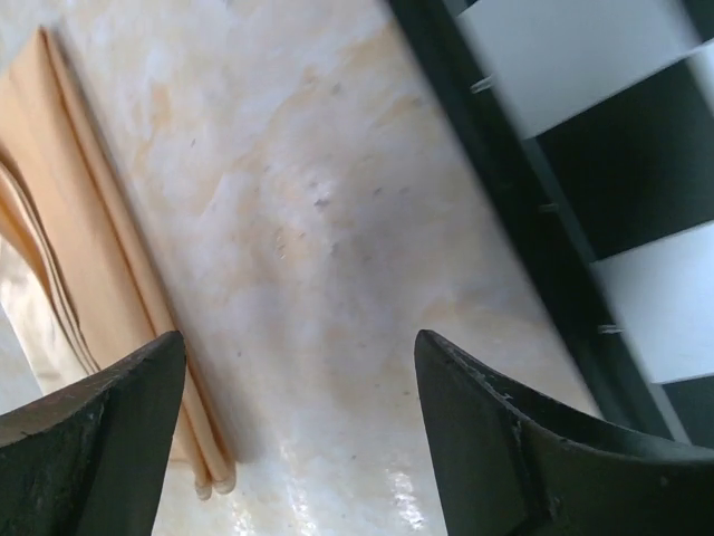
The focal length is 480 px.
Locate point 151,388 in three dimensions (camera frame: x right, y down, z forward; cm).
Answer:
(-4.9, 2.8, 10.9)

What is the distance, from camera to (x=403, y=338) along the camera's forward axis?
18.7 cm

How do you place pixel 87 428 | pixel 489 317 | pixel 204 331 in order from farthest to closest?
pixel 204 331, pixel 489 317, pixel 87 428

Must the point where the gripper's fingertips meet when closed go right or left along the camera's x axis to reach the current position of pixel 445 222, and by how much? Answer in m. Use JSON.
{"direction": "right", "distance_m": 0.047}

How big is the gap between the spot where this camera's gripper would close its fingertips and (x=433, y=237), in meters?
0.058

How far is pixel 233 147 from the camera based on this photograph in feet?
0.636

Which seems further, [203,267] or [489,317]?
[203,267]

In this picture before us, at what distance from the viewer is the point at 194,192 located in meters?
0.212

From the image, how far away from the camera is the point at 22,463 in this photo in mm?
59

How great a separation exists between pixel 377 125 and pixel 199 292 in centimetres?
12.4

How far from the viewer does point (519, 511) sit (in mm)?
79

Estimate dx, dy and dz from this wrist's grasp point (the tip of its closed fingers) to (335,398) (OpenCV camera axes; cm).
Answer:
(0.8, 3.6, 6.4)

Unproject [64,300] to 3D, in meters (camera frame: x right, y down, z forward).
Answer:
(-0.185, 0.021, 0.288)

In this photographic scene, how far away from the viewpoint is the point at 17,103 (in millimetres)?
243

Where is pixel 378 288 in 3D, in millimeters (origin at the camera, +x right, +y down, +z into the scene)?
(8, 8, 185)

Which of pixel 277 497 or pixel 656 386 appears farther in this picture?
pixel 277 497

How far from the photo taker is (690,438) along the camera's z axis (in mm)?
132

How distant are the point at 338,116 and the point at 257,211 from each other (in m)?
0.055

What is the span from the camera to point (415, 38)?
5.16 inches

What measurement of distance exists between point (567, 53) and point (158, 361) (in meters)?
0.121

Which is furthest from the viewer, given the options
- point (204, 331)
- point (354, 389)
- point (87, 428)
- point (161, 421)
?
point (204, 331)

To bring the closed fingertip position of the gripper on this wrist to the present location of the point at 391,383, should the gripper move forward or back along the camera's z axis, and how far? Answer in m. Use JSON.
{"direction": "forward", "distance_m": 0.049}

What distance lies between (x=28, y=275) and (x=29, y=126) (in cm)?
10.0

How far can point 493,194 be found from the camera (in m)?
0.135

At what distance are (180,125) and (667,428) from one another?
0.661ft

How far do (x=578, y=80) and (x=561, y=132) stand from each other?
0.039 feet
